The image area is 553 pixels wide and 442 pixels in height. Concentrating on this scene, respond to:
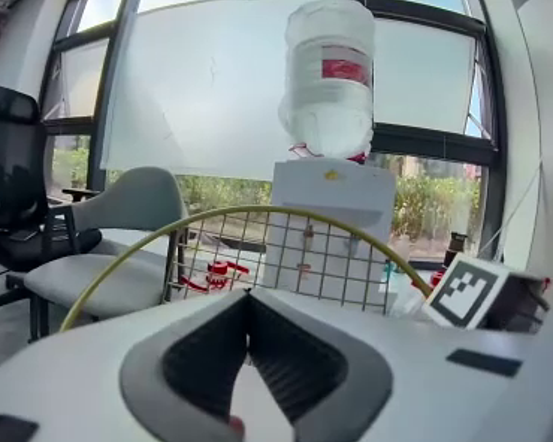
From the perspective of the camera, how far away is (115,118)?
120.9 cm

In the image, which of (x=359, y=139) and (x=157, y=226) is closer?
(x=359, y=139)

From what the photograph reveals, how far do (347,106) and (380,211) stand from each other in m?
0.27

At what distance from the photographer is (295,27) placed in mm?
487

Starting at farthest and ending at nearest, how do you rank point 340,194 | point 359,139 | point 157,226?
point 157,226 > point 359,139 > point 340,194

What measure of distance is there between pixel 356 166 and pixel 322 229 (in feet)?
0.53

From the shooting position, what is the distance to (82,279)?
1.698ft

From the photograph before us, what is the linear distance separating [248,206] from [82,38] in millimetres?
2221

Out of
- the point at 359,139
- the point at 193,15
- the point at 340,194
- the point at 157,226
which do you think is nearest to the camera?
the point at 340,194

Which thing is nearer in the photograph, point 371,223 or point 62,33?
point 371,223

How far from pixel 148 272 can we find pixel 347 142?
72.0 centimetres

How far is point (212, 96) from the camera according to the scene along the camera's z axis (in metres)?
1.13

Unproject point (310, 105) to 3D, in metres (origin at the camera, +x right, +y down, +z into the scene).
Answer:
(0.094, -0.294, 0.530)

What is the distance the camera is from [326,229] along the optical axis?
52.4 cm

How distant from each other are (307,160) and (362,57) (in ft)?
1.08

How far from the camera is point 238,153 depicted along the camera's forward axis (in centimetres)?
118.3

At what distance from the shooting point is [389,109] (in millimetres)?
1059

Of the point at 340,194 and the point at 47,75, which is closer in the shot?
the point at 340,194

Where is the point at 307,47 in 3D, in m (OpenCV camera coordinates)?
(0.097, -0.458, 0.492)

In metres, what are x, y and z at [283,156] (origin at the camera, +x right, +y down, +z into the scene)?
(0.040, -0.343, 1.161)

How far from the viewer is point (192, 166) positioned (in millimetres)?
1225

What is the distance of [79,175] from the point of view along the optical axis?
1397mm

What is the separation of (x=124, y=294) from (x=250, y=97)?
1106 mm
